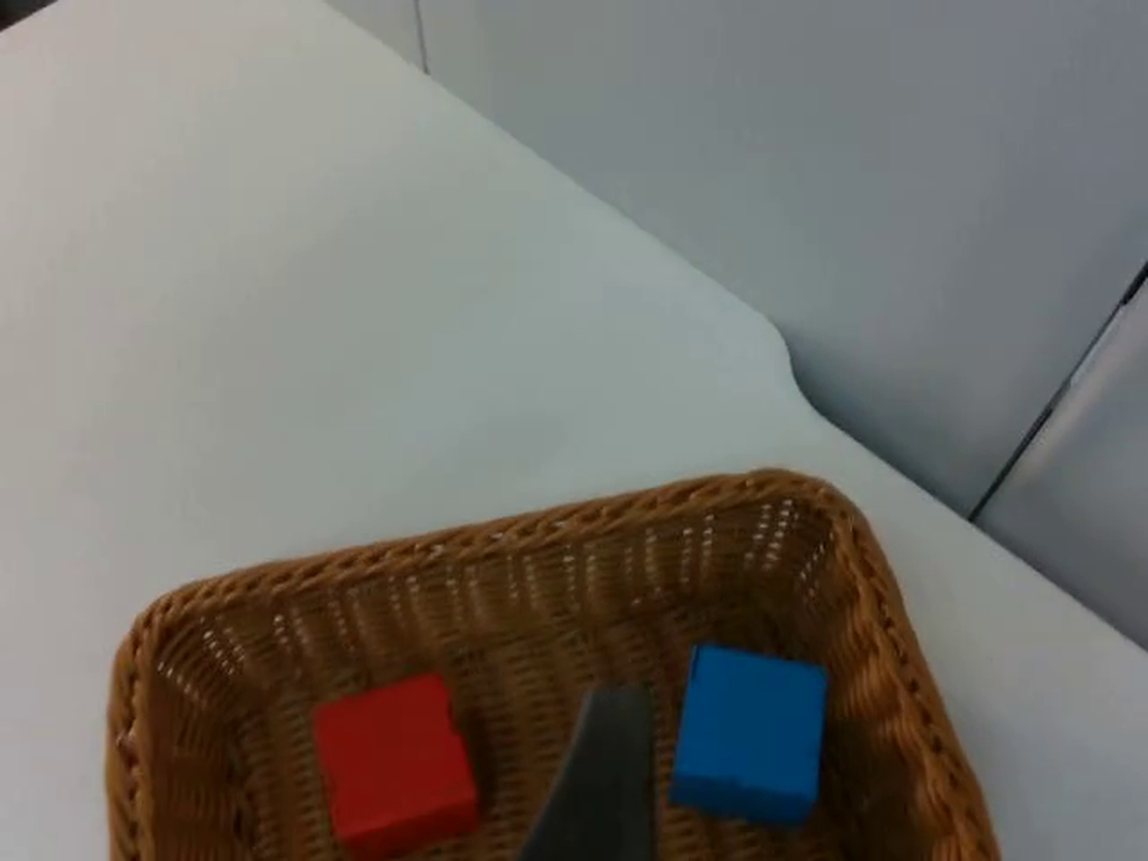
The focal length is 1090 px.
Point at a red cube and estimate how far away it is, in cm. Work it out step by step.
Location: (391, 763)
Opposite edges: (326, 790), (465, 748)
Size in pixels = √((465 - 326)² + (790 - 748)²) = 145 px
Actual size ≈ 5.0 cm
Depth = focal length × actual size / size in pixels = 1090 × 5.0 / 145 = 37.6 cm
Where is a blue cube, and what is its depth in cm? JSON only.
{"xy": [752, 736], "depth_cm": 39.3}
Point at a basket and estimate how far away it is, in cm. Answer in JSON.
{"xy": [540, 528], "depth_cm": 43.1}
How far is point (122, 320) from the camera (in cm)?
56.2
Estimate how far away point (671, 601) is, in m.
0.469
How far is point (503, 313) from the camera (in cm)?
56.4
